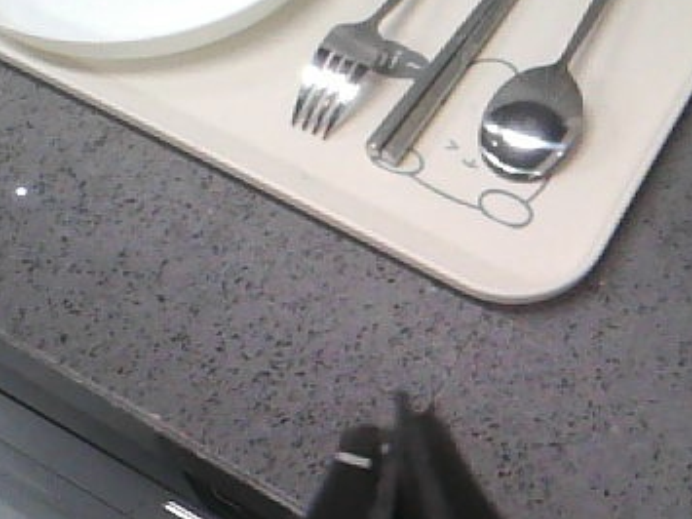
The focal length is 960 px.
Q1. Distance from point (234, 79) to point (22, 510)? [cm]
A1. About 93.3 cm.

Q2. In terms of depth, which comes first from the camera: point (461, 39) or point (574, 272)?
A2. Point (574, 272).

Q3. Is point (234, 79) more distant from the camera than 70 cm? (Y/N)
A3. N.

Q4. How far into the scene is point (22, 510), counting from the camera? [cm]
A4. About 117.6 cm.

